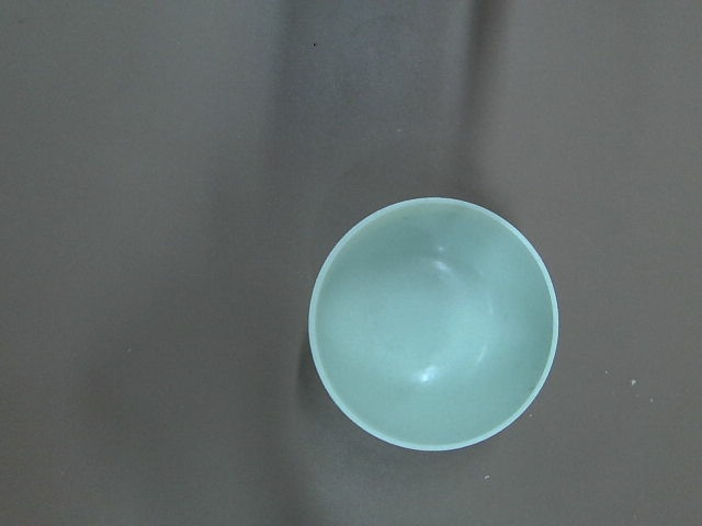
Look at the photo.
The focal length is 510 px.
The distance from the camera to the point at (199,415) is 31.7 cm.
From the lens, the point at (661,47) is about 34.2 cm away.
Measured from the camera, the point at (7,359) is 31.0 cm away.
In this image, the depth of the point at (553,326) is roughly 27.5 cm.
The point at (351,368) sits 30.4 cm from the camera.
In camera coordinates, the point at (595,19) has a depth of 33.9 cm.
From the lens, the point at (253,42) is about 32.4 cm away.
